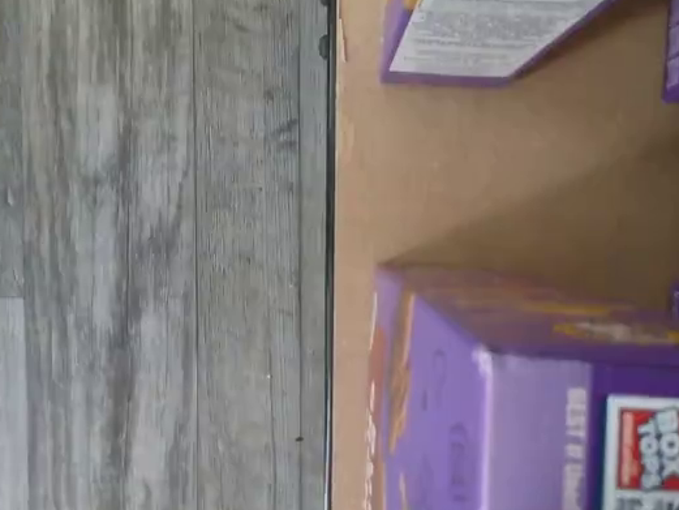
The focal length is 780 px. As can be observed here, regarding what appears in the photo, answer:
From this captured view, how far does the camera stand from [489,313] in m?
0.134

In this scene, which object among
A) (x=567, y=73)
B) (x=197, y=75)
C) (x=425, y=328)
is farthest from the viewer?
(x=197, y=75)

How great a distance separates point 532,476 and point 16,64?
0.329m

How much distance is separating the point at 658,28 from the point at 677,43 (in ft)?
0.043

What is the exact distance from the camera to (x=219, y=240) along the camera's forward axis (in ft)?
1.187

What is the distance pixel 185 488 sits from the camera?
0.366m

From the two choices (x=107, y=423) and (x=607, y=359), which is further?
(x=107, y=423)

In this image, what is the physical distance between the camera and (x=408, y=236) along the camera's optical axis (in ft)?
0.965

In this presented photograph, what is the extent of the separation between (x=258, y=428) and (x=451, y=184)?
0.152 m

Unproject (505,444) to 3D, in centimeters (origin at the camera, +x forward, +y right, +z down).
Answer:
(9.4, 2.0, 2.3)

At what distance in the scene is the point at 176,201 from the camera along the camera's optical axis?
36.1cm

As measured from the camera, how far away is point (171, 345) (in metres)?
0.363

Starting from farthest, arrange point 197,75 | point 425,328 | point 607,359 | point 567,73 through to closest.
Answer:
1. point 197,75
2. point 567,73
3. point 425,328
4. point 607,359

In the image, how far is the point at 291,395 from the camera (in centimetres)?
36.6

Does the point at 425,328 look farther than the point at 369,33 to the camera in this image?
No

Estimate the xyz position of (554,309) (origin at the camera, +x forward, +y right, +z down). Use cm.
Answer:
(14.5, 4.0, 1.0)

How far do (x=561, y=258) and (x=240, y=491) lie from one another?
18.4 cm

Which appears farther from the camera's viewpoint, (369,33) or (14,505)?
(14,505)

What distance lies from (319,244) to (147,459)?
0.126 metres

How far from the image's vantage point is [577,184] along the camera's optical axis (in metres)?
0.292

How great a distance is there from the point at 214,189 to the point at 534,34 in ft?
0.616

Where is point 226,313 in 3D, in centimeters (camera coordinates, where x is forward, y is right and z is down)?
(36.3, -5.2, 2.7)

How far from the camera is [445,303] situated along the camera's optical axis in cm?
14.9
